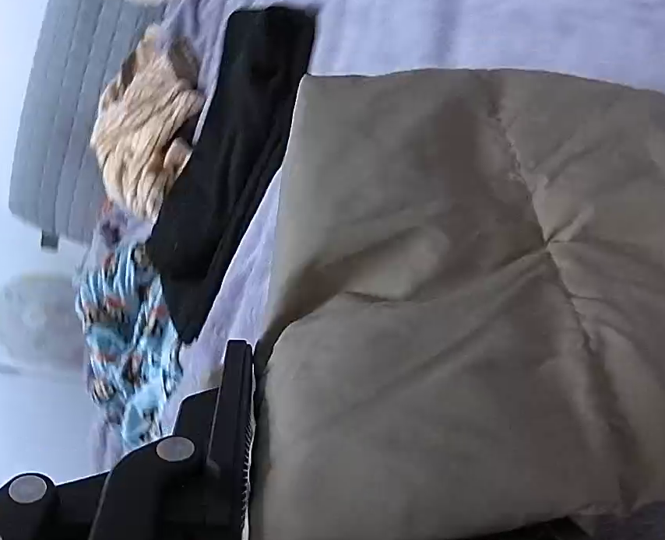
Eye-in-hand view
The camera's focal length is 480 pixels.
nearest pick (point <113, 396>, point <35, 43>) = point <113, 396>
nearest to cam (the grey headboard near <89, 31>|point <23, 322>) = the grey headboard near <89, 31>
real distance the grey headboard near <89, 31> to point <23, 322> = 1.42 m
camera range to point <4, 409> = 1.87 m
dist point <4, 409> to point <113, 396> = 1.58 m
camera-to-point <91, 161> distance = 1.54 m
